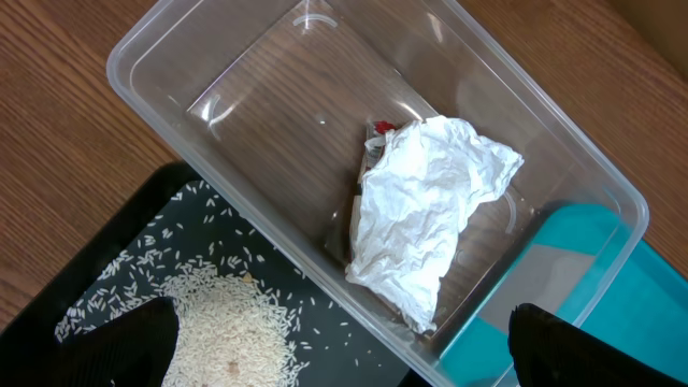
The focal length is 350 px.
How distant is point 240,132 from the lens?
0.295 meters

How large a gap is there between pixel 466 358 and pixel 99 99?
1.254ft

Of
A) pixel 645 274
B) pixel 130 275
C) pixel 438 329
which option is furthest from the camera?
pixel 645 274

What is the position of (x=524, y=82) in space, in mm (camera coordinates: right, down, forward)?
(118, -74, 229)

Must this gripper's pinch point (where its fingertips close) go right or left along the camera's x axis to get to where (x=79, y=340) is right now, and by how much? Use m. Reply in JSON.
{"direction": "left", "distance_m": 0.051}

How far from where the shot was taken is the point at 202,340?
276 mm

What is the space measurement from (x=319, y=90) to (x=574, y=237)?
0.274 m

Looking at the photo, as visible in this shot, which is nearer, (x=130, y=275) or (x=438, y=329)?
(x=130, y=275)

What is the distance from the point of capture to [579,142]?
232 mm

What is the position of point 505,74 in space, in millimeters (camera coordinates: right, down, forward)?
(108, -81, 234)

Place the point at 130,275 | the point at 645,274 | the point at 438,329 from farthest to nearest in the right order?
the point at 645,274, the point at 438,329, the point at 130,275

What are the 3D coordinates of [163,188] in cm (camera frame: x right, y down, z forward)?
(-14.3, -0.5, 27.5)

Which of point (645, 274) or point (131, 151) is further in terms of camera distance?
point (645, 274)

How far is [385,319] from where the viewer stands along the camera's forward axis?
0.761ft

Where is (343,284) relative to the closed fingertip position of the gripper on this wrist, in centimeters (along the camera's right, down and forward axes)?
(0.0, 2.4, 12.8)

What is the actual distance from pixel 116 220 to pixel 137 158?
0.059 metres

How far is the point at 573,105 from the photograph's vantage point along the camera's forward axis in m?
0.344

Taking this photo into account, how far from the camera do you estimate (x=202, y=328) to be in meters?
0.277

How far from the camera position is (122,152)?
11.08 inches

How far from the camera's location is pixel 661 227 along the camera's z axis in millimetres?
349

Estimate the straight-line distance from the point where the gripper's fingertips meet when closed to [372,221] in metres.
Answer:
0.153

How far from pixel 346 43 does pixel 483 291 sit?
253mm

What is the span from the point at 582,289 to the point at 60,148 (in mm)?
400

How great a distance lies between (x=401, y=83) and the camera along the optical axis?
1.038 feet

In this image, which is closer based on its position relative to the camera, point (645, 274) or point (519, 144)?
point (519, 144)

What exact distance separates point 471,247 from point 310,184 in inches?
6.20

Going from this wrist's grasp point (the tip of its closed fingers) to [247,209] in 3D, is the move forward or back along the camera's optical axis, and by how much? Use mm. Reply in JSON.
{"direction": "forward", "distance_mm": 105}
